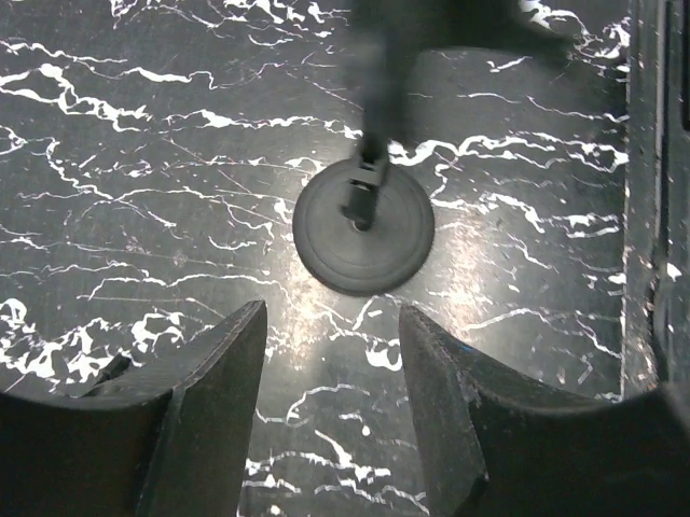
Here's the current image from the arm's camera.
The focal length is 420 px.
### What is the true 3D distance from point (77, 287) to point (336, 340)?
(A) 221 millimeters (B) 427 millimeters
A

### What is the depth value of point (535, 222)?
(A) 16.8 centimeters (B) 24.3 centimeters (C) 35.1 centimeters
C

